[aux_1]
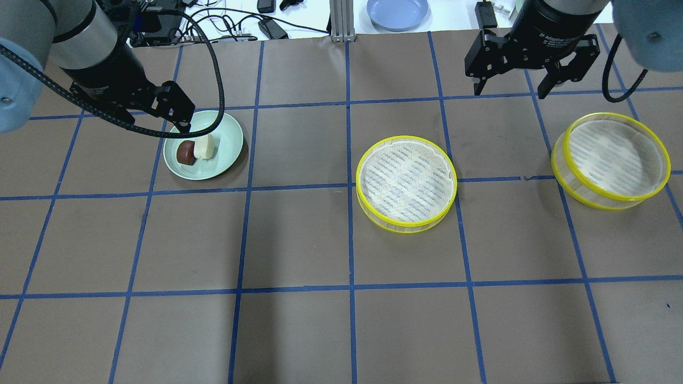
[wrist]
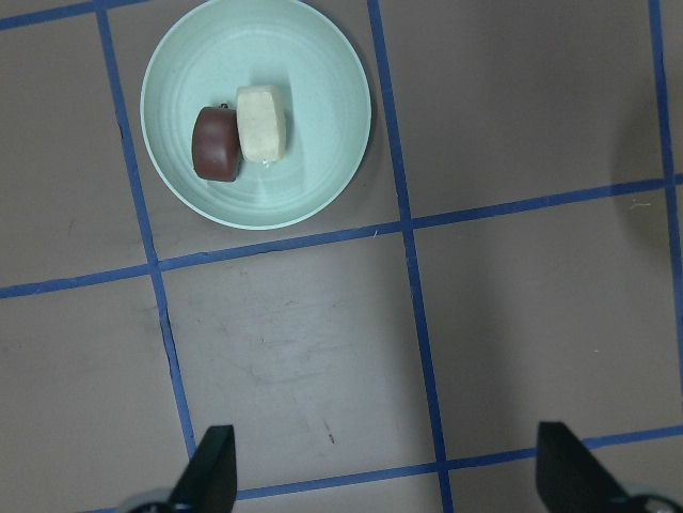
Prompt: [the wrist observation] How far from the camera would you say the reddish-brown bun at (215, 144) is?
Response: The camera is 41.2cm from the reddish-brown bun at (215, 144).

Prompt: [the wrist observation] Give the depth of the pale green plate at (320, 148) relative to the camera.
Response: About 44.9cm from the camera.

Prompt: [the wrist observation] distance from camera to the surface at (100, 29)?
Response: It's 44.4cm away.

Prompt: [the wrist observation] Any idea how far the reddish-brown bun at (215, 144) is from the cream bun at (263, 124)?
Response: approx 4.3cm

